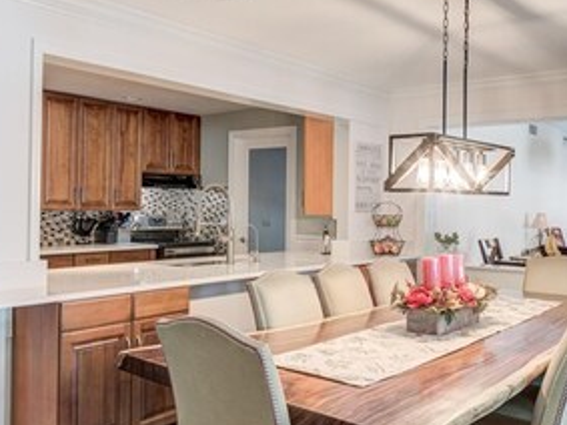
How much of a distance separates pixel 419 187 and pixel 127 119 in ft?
12.9

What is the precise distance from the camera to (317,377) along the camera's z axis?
209 cm

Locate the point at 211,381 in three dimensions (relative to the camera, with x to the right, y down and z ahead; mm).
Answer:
(-197, 455, 1752)

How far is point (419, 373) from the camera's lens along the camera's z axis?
2183 mm

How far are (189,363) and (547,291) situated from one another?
318cm

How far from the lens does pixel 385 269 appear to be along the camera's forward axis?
387 centimetres

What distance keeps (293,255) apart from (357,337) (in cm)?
299

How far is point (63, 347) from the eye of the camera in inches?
114

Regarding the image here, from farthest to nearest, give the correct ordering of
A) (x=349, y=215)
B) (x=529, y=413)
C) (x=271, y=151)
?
(x=271, y=151) → (x=349, y=215) → (x=529, y=413)

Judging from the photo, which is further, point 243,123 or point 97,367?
point 243,123

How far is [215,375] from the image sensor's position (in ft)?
5.68

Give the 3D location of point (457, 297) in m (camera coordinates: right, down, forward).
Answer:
(0.75, 0.37, 2.85)

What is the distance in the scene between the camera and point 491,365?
7.66ft

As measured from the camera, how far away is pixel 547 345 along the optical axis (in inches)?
106

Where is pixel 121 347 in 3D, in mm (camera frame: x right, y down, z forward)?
(-800, 662, 3172)

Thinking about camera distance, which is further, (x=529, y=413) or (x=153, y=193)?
(x=153, y=193)

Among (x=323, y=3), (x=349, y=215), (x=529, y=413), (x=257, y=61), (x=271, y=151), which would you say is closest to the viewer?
(x=529, y=413)

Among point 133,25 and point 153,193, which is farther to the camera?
point 153,193

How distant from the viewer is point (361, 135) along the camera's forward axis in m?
5.46

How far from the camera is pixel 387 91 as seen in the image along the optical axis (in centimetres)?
569

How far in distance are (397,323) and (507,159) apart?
3.48 ft

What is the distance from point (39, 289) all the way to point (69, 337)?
284mm

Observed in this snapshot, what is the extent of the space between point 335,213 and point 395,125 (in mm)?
1004
